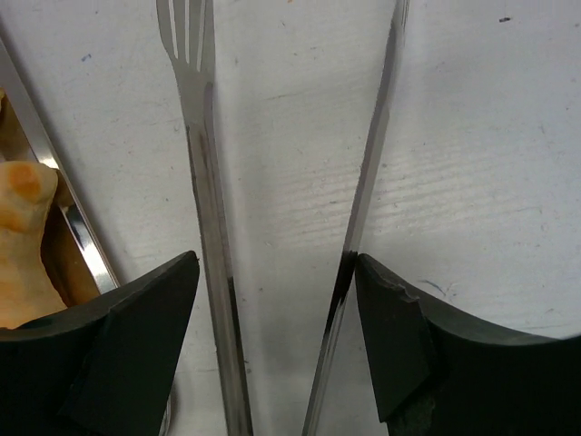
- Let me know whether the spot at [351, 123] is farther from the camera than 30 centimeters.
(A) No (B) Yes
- (A)
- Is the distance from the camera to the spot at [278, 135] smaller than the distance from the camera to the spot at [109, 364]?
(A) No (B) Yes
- (A)
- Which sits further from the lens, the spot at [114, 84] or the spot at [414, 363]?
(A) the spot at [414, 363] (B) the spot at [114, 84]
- (B)
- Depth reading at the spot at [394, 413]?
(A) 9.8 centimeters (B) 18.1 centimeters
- (A)
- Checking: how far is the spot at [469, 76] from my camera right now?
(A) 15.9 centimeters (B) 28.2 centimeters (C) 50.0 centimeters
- (A)
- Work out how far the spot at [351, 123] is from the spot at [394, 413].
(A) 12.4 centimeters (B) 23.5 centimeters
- (A)
